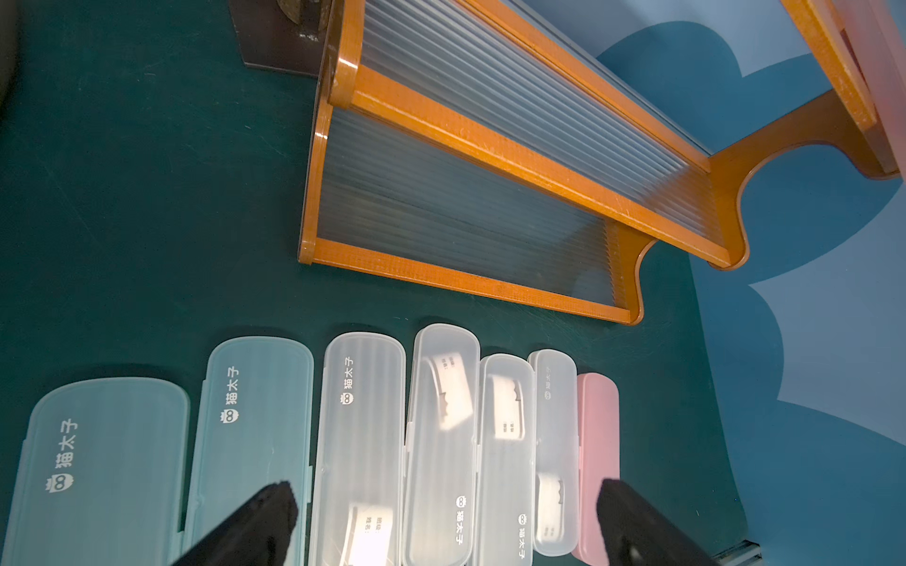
What lateral offset do the fingertips have to make up to be aligned with the dark base plate at pixel [274, 44]? [centimeters] A rough figure will do. Tell me briefly.
Answer: Maybe 17 cm to the left.
How far is the dark base plate at pixel [274, 44] beyond where the jaws currently end, along the gripper axis? [centimeters] A rough figure will do. Tell me briefly.
Answer: 32 cm forward.
Where does the dark base plate at pixel [274, 44] lie vertically with respect to the gripper's line of approach, according to the wrist camera? [centimeters] A rough figure will do. Tell me briefly.
Answer: Roughly 16 cm up.
